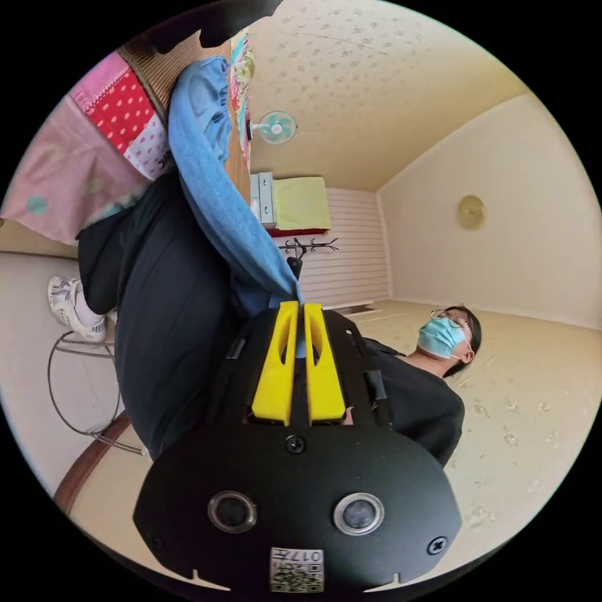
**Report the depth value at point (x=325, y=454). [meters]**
I'd estimate 0.043 m.

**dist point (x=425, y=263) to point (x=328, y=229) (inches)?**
Roughly 71.5 in.

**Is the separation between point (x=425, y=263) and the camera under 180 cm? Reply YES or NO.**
NO.

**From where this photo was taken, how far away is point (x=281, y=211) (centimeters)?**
Approximately 272.4 cm.

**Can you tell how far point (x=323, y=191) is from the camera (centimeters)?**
Approximately 276.0 cm.

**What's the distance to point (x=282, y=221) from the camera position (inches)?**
I'd estimate 109.1 in.

